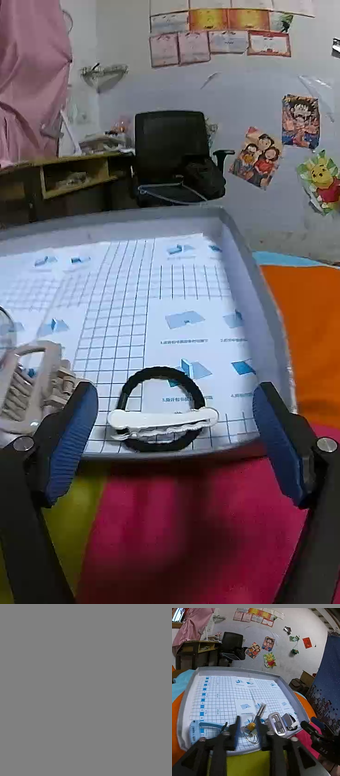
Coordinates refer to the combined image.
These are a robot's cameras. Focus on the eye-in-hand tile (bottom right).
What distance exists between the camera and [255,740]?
132 millimetres

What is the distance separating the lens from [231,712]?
17.1 centimetres

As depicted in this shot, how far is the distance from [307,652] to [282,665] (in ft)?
3.274

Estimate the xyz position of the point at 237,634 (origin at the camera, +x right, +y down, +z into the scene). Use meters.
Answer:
(-0.378, -1.293, 1.387)

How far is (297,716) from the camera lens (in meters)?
0.249

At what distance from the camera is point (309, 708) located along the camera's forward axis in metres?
0.353

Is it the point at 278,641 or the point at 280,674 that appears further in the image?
the point at 280,674

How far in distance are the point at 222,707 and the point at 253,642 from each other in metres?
1.900

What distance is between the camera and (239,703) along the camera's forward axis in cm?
19.9

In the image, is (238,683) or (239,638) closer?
(238,683)

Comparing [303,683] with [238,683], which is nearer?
[238,683]

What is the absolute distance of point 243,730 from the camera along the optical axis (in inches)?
5.52

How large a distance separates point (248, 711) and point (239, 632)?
1945 mm

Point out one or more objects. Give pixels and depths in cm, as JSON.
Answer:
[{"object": "pale blue plastic strap", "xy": [194, 731], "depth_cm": 8.5}, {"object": "round amber bead", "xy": [252, 726], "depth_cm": 13.3}]

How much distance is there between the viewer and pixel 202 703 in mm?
157

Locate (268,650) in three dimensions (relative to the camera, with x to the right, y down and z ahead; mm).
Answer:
(321, -1041, 1760)

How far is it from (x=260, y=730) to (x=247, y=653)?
1951mm

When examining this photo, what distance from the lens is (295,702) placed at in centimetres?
27.4
